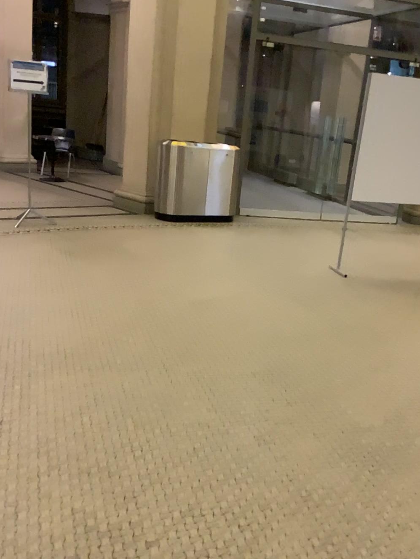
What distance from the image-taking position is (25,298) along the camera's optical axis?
16.0 feet

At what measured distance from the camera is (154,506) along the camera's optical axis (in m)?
2.52

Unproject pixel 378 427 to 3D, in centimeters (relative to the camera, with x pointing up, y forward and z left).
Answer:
(-77, 336, -87)

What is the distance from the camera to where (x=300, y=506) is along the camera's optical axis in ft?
8.53

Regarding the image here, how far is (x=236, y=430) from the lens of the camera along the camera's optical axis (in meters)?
3.19

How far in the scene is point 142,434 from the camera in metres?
3.08

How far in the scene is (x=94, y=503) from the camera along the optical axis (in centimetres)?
250

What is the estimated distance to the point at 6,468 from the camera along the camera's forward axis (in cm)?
269

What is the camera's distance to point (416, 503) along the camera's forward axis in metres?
2.68

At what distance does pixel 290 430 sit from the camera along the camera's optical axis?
3.24m
